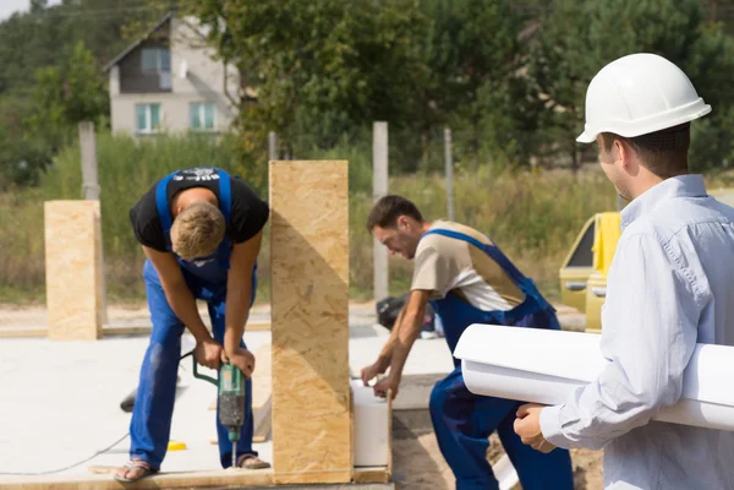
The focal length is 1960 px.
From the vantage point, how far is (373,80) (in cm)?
5184

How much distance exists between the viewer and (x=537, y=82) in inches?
2522

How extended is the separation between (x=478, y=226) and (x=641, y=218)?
25.3 meters

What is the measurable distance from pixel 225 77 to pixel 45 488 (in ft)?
130

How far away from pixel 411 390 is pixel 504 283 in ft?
17.5

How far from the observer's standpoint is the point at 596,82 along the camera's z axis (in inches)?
208

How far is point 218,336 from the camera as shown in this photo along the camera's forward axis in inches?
445

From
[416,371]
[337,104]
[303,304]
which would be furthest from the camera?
[337,104]

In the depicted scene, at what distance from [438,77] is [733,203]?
170ft

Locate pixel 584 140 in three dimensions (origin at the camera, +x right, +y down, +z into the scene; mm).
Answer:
(593, -286, 5352)

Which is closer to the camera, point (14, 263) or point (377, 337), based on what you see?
point (377, 337)

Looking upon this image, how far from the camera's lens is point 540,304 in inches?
401

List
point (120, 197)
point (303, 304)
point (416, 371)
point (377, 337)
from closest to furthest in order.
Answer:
1. point (303, 304)
2. point (416, 371)
3. point (377, 337)
4. point (120, 197)

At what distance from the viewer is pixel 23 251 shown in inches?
1207

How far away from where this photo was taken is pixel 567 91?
58.7 meters

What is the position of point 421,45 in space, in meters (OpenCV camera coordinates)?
(1.83, -6.67, 65.77)

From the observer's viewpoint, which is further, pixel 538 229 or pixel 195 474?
pixel 538 229

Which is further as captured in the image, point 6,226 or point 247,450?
point 6,226

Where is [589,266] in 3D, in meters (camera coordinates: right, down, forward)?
(2.31, 0.22, 20.35)

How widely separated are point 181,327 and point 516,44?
58.1 meters

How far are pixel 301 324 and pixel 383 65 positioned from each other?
4244 centimetres

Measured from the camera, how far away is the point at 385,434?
1111 centimetres

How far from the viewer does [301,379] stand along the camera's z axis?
10.7 m
